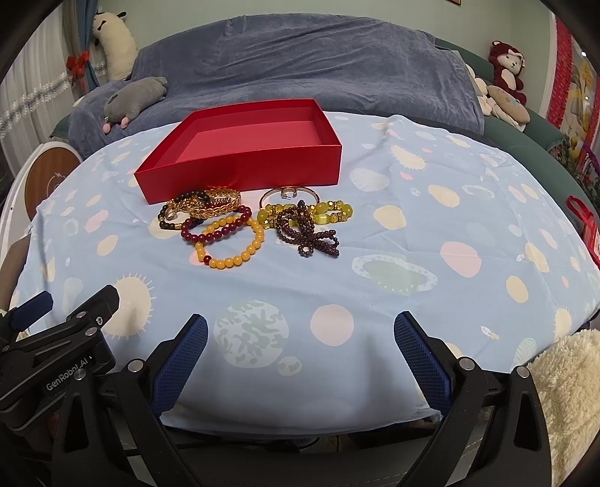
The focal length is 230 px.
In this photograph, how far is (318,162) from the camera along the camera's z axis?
232 millimetres

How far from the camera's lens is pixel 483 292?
0.523ft

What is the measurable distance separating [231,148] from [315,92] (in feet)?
2.359

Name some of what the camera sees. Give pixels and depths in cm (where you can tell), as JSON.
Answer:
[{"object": "yellow bracelet", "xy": [233, 253]}, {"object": "red monkey toy", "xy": [506, 64]}, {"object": "thin bangle", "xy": [289, 193]}, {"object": "purple bead string", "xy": [311, 236]}, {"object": "pale blue cloth", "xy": [431, 240], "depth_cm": 20.1}, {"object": "dark blue throw", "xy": [319, 67], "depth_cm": 96.0}]

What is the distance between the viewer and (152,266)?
0.184 metres

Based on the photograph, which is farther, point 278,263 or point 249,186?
point 249,186

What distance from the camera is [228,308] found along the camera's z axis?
161 millimetres

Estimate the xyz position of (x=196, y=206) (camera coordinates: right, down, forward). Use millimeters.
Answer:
(-114, -49, 232)

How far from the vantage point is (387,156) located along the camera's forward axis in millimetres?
296

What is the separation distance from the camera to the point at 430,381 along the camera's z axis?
0.069 m

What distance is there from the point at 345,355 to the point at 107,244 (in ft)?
0.902

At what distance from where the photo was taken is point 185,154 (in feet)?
1.079

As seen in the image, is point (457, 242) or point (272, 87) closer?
point (457, 242)

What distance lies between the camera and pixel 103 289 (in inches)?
4.33

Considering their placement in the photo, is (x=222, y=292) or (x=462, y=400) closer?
(x=462, y=400)

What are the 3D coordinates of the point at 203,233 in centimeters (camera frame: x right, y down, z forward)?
(-9.2, -1.7, 20.5)

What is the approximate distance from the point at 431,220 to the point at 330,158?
12.7cm

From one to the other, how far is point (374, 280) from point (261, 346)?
9.7 cm
